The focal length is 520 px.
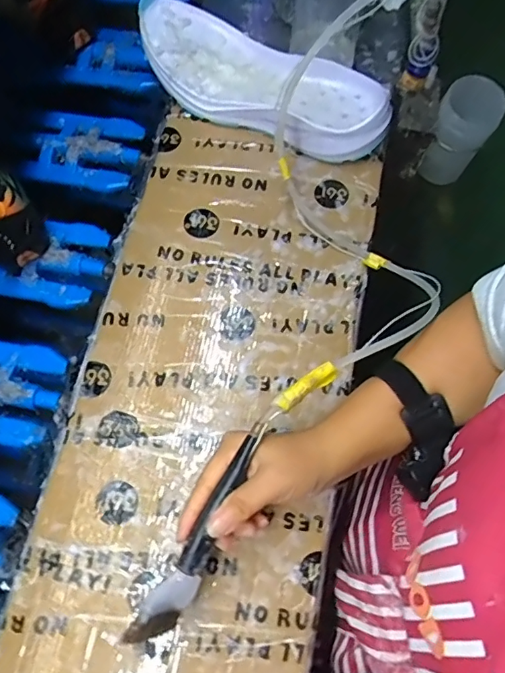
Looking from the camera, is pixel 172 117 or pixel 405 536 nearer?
pixel 405 536

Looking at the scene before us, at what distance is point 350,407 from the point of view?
399 millimetres

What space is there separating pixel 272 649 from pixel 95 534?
163 millimetres

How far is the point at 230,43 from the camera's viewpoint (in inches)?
22.18

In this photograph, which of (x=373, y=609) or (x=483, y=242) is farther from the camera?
(x=483, y=242)

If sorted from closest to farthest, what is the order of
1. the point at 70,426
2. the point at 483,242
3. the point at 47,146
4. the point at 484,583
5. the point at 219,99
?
the point at 484,583
the point at 70,426
the point at 219,99
the point at 47,146
the point at 483,242

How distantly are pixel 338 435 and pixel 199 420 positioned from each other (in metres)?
0.12

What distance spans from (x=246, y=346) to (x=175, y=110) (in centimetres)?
28.0

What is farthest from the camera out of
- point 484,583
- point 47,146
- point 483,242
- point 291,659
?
point 483,242

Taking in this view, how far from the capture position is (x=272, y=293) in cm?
48.6

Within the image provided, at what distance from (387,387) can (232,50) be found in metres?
0.40

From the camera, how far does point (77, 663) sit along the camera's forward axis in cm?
38.0

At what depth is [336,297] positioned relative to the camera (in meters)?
0.48

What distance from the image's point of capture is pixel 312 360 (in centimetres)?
46.3

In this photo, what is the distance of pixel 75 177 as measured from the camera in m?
0.59

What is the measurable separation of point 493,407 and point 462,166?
54.9cm

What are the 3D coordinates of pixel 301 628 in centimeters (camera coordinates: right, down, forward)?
(3.7, 22.1, 38.6)

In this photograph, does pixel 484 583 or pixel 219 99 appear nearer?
pixel 484 583

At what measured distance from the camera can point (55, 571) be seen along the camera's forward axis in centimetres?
40.1

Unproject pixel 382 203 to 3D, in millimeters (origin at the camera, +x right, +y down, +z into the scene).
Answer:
(286, -293, 1136)

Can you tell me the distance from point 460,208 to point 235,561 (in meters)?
0.93

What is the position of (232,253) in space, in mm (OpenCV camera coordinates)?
(-20, -80, 502)

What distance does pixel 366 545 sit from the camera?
1.506ft
